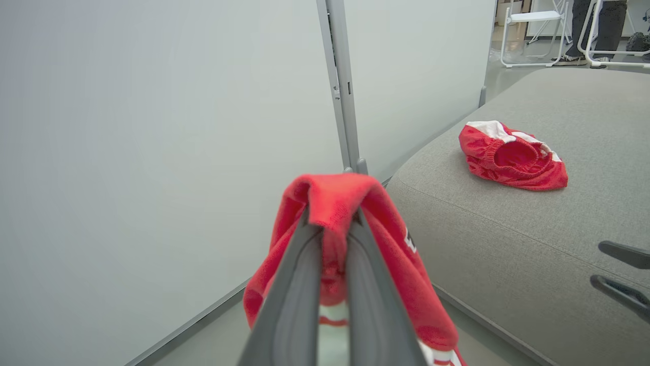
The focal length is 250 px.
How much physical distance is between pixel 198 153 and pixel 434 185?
50.0 centimetres

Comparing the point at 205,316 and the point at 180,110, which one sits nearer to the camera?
the point at 180,110

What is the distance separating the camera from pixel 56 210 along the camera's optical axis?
0.392 meters

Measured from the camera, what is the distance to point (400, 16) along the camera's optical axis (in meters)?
0.757

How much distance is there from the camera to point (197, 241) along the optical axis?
57.8cm

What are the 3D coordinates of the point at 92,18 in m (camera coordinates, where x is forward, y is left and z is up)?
(0.339, 0.342, 0.227)

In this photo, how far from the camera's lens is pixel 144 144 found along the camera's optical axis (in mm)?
448

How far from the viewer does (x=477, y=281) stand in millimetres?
458

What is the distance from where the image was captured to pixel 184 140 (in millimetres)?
490

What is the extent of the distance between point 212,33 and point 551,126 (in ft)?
2.597

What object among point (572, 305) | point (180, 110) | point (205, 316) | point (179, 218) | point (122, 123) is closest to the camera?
point (572, 305)

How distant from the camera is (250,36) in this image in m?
0.500

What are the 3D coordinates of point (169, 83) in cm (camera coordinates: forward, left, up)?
(43.9, 28.2, 16.3)

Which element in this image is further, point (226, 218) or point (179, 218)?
point (226, 218)

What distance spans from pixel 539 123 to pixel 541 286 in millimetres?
444

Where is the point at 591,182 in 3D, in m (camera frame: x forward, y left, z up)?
(0.413, -0.465, -0.016)

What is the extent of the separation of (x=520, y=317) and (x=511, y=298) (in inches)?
1.63

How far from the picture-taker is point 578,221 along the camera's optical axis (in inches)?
14.54

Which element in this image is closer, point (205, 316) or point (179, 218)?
point (179, 218)

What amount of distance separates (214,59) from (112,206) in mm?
337

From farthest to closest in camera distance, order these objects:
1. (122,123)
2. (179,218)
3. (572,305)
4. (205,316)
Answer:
(205,316)
(179,218)
(122,123)
(572,305)

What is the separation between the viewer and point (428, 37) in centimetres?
88.1

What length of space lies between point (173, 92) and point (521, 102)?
965 mm
